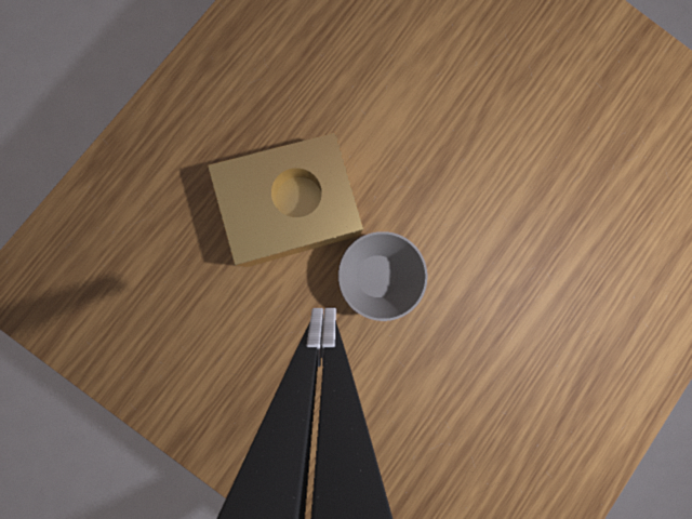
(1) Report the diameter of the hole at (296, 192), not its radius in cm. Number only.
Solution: 5
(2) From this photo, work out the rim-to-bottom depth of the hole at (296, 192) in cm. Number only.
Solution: 3
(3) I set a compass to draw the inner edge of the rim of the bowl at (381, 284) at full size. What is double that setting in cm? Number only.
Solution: 9
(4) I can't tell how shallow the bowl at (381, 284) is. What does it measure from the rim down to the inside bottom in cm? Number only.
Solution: 4
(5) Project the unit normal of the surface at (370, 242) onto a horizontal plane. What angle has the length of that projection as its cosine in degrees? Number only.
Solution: 25
